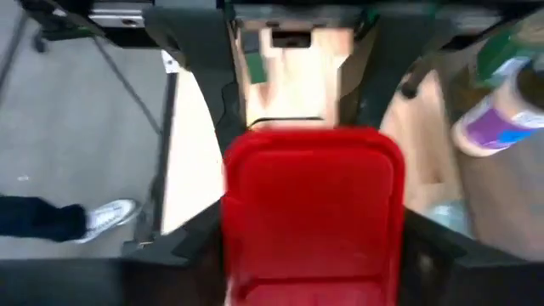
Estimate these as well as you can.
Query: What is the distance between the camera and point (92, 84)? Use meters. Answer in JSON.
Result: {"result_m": 1.496}
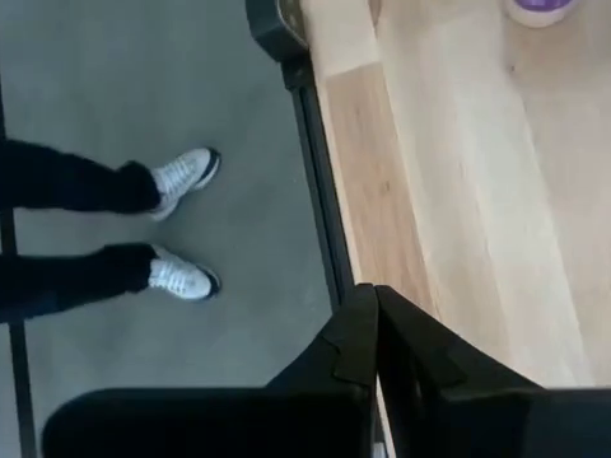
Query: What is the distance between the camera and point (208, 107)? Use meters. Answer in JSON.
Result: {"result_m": 1.282}
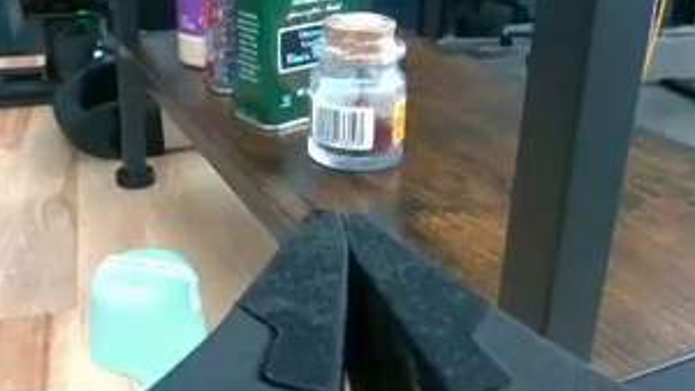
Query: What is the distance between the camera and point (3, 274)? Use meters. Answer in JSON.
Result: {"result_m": 0.439}
